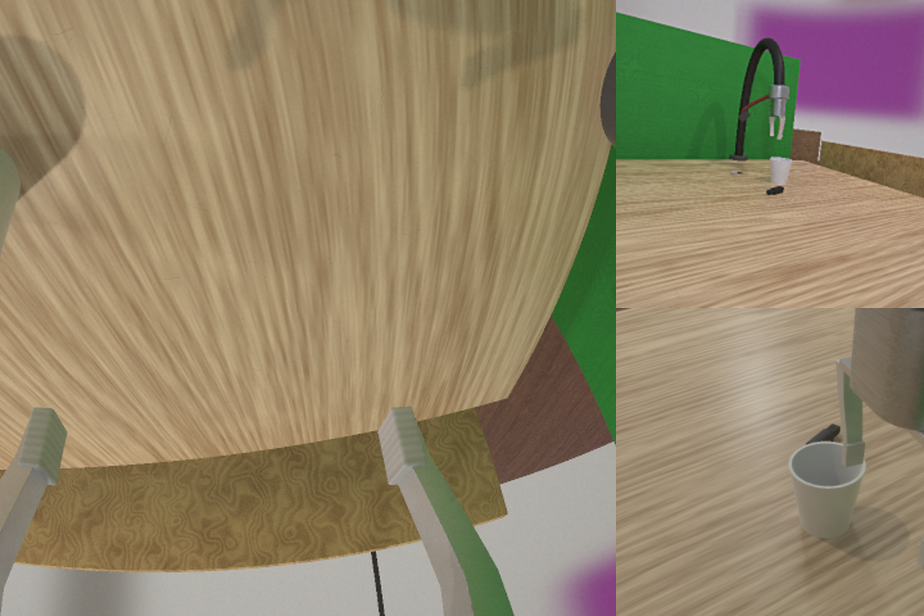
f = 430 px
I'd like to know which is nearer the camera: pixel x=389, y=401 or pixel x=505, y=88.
Pixel x=505, y=88
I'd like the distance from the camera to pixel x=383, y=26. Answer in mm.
163 mm
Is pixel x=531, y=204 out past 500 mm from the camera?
No
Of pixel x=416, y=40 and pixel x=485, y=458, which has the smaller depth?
Pixel x=416, y=40
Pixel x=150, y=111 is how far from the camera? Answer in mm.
173 mm
